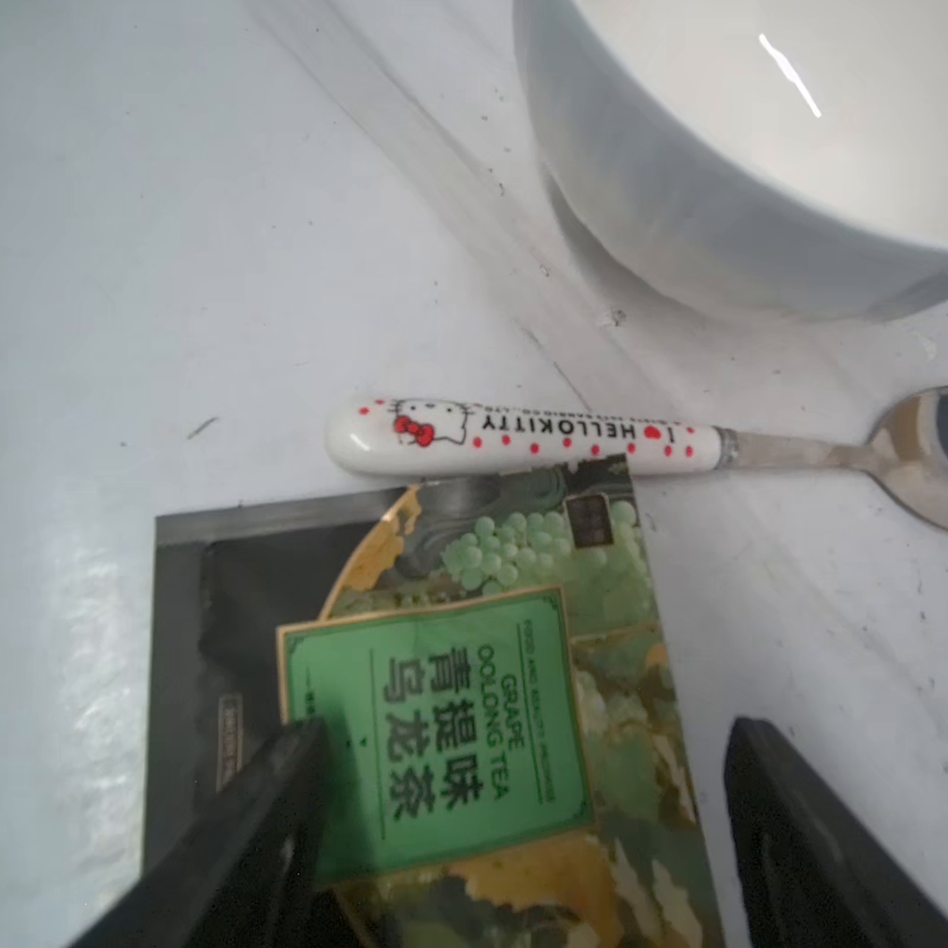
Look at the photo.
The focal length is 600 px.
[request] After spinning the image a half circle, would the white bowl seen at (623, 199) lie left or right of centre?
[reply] left
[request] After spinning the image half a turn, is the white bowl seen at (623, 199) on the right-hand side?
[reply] no
